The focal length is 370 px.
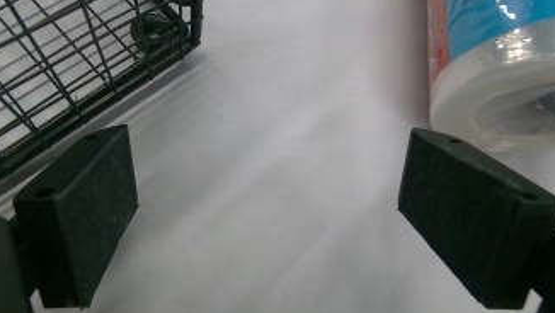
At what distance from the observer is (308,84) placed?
0.14m

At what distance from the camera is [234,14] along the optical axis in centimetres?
14.5

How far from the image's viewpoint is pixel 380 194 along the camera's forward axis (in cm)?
13.6

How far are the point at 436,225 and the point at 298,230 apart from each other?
47mm

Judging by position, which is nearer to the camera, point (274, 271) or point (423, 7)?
point (274, 271)

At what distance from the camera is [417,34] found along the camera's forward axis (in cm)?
16.1

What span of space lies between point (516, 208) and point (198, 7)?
3.89 inches

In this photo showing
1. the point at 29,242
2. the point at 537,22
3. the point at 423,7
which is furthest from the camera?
the point at 423,7

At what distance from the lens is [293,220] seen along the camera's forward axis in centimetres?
12.6

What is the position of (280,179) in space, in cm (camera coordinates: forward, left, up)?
(13.0, -0.1, -0.8)

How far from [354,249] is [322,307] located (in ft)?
0.07

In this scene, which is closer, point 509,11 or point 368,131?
point 509,11

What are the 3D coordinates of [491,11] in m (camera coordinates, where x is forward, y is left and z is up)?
(0.111, -0.061, 0.042)

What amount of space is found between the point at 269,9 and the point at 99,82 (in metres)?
0.07

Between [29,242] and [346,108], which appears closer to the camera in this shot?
[29,242]

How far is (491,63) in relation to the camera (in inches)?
4.18

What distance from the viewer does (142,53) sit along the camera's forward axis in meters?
0.13

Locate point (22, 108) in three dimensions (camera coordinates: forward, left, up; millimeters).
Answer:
(116, 86, 16)

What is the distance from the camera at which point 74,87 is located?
12.2 centimetres

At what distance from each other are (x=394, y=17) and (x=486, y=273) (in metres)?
0.12

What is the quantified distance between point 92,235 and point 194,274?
0.151 ft

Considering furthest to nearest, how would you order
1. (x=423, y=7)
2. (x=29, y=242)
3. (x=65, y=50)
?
(x=423, y=7), (x=65, y=50), (x=29, y=242)

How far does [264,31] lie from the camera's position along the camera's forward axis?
14.5cm
